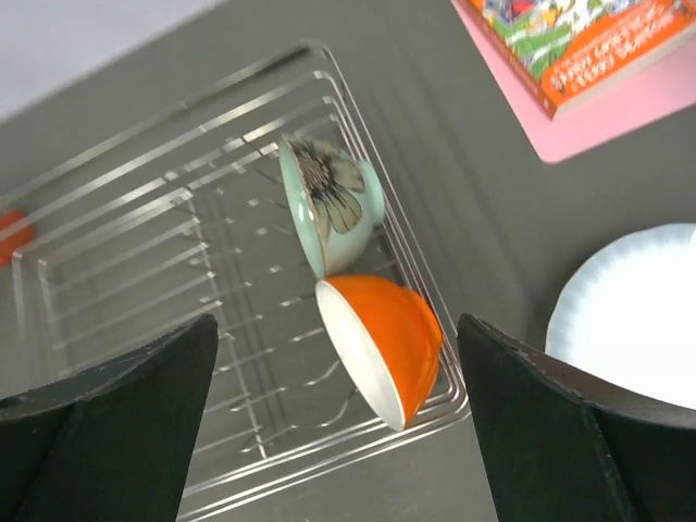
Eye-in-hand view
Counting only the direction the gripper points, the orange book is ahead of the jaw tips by 31.2 cm.
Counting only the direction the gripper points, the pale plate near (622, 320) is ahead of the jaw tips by 9.7 cm.
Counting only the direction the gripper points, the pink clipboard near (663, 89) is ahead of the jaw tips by 28.0 cm.
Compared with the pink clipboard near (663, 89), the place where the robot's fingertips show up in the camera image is lower.
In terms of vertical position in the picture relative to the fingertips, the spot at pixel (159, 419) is further down.
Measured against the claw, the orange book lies right.
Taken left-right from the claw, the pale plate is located 21.8 cm to the right.
